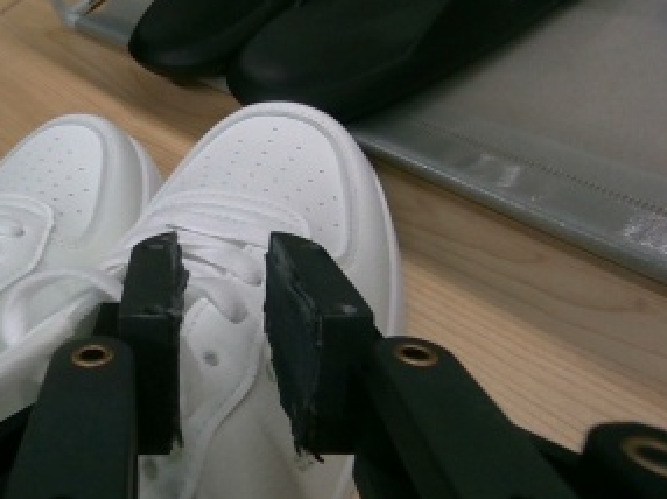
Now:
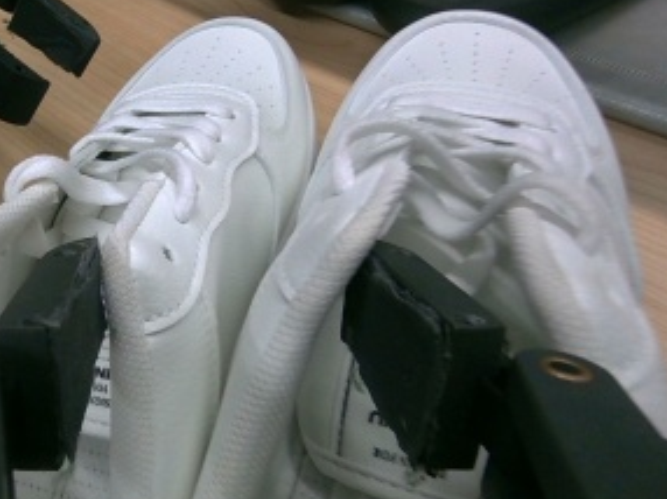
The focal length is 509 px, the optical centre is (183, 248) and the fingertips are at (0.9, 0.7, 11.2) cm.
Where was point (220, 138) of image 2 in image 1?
out of view
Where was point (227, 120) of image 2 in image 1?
[13, 238]
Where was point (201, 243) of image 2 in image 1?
out of view
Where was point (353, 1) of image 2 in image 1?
[225, 73]
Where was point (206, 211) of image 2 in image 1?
out of view
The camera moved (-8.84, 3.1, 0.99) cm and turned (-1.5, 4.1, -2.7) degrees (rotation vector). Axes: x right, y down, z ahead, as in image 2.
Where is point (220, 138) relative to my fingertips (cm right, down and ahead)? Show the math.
Match in image 1: out of view, so can't triangulate
Depth ~ 16.1 cm
Right of the camera = (x - centre x) * depth / focal length = (220 - 183) * 16.1 / 509 = 1.2 cm
Down from the camera = (y - centre y) * depth / focal length = (138 - 248) * 16.1 / 509 = -3.5 cm
From the fingertips = (right, down, depth) - fingertips = (1.2, -3.5, 16.1) - (0.9, 0.7, 11.2) = (0.3, -4.2, 4.9) cm
Between the fingers? no
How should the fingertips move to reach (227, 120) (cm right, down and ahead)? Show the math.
Match in image 1: (13, 238)
Lens distortion: small
Without the rotation = (13, 238) rotated by (1.5, -4.1, 2.7) degrees = (-28, 215)
Disparity in x = -28 - 227 = -255 px
Pixels from centre = -28 - 183 = -211 px
Depth = (focal length * move right - pixels from centre * move ahead) / disparity = (509 * (-8.84) - (-211) * 0.99) / (-255) = (-4499.56 - (-208.89)) / (-255) = -4290.67 / (-255) = 16.8 cm
Right of the camera = (x - centre x) * depth / focal length = (227 - 183) * 16.8 / 509 = 1.5 cm
Down from the camera = (y - centre y) * depth / focal length = (120 - 248) * 16.8 / 509 = -4.2 cm
From the fingertips = (right, down, depth) - fingertips = (1.5, -4.2, 16.8) - (0.9, 0.7, 11.2) = (0.6, -4.9, 5.6) cm
Between the fingers? no
